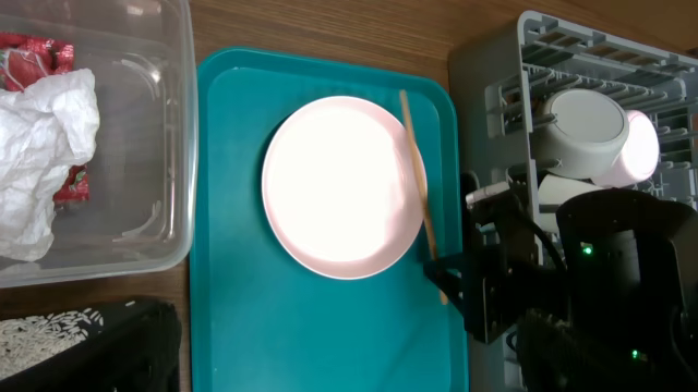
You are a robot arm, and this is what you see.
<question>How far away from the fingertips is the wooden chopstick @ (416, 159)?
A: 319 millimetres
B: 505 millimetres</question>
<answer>A: 319 millimetres</answer>
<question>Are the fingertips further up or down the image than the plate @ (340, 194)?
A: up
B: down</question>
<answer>B: down</answer>
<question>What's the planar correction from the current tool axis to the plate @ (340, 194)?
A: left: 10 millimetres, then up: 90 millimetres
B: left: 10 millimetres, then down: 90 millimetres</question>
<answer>B: left: 10 millimetres, then down: 90 millimetres</answer>
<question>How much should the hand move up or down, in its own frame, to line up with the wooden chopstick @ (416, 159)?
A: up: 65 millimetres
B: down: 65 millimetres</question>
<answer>B: down: 65 millimetres</answer>
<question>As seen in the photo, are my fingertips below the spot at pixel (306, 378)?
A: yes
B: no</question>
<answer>B: no</answer>
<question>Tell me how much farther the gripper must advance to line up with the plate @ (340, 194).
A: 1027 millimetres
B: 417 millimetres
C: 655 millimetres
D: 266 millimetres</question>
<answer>D: 266 millimetres</answer>
